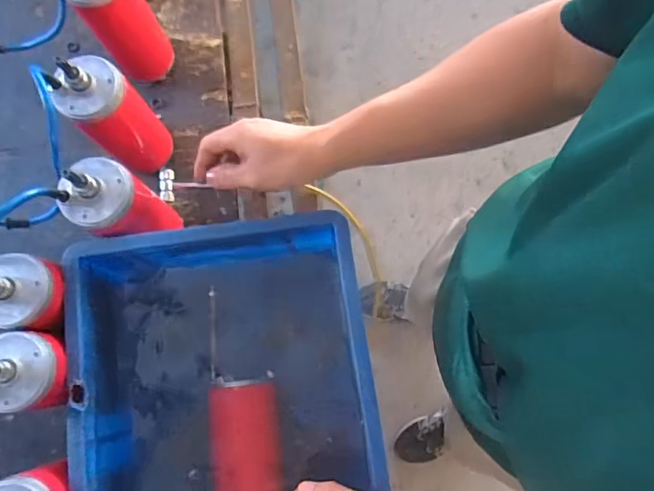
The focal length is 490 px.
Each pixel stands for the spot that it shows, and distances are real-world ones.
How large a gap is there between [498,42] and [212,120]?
0.422 meters

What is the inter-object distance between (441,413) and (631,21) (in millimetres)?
1108

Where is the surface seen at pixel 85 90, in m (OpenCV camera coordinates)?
(-0.251, -0.161, 0.524)

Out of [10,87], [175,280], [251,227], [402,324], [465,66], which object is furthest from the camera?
[402,324]

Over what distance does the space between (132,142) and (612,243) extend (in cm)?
55.9

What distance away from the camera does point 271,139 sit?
47.4 centimetres

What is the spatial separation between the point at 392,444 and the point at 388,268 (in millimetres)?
477

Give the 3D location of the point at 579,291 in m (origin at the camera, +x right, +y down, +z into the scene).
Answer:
(0.136, 0.025, 0.262)

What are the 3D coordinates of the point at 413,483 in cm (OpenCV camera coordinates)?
(22.7, 62.1, 127.6)

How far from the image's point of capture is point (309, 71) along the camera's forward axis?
155.4 centimetres

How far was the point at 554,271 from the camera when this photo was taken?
0.929 ft

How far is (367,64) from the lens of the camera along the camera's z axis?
1.583 m

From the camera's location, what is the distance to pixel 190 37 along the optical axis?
728 mm

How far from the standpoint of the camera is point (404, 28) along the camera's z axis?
1.586 metres

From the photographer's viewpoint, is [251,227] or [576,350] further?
[251,227]

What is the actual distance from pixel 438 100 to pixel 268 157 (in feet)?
0.547

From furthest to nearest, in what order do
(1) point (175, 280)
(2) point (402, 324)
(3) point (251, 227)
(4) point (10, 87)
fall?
(2) point (402, 324) > (4) point (10, 87) > (1) point (175, 280) > (3) point (251, 227)

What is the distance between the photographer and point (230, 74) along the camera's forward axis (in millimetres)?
714

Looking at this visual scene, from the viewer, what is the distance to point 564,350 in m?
0.273

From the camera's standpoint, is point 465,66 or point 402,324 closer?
point 465,66

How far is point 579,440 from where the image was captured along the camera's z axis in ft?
0.945

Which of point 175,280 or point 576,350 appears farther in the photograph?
point 175,280

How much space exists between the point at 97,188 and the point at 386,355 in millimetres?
1005
